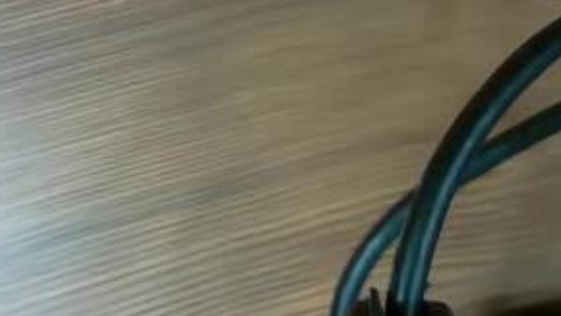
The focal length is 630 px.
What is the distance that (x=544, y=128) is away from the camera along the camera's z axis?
0.669ft

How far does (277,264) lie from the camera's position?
21.8 centimetres

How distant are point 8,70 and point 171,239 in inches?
3.04

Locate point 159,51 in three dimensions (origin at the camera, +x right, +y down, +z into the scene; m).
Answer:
(-0.039, -0.036, 0.220)

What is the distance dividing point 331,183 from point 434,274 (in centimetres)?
4.7

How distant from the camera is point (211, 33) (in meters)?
0.22

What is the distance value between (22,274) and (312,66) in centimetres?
11.6

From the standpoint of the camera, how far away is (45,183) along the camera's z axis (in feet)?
0.74

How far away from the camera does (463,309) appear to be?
0.21 m

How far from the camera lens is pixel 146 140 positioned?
221 mm

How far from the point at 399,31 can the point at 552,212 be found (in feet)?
0.27

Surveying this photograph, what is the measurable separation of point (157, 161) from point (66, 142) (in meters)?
0.03

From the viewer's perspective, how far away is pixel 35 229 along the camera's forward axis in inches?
8.88

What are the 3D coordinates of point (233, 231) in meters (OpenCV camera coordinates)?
(-0.014, 0.024, 0.219)

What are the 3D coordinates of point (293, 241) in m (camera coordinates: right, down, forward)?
(0.005, 0.028, 0.217)

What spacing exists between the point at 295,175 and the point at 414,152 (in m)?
0.04

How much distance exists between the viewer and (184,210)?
8.69 inches

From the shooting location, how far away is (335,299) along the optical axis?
21.6cm
